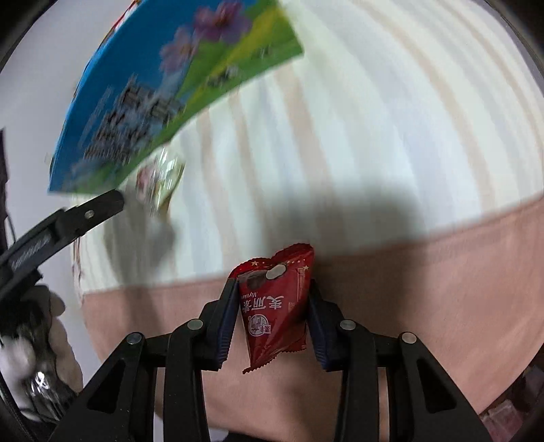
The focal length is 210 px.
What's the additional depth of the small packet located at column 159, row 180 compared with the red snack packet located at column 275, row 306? ~10.5 centimeters.
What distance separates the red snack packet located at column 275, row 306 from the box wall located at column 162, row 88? ~17.9 centimeters.
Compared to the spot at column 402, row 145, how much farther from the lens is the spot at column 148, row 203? ~11.0 centimeters.
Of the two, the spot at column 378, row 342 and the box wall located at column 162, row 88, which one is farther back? The box wall located at column 162, row 88.
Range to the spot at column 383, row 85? ~9.7 centimeters.
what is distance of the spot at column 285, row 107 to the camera ~13.3 centimeters.
